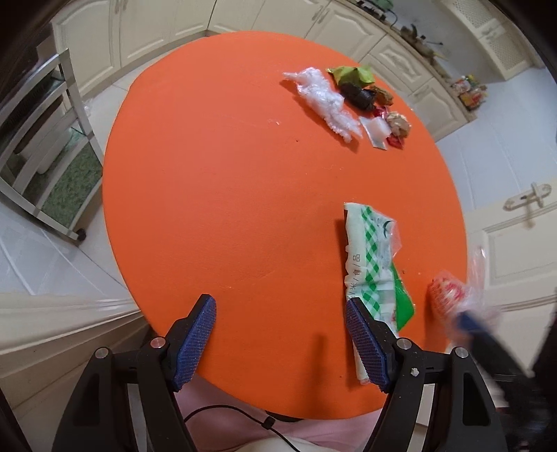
What depth would a depth sensor at the camera report for the green wrapper at pixel <352, 74>? A rough figure will do. Reply in plain English.
Around 8 inches.

Point to the flat green-and-white checked wrapper.
<372, 264>

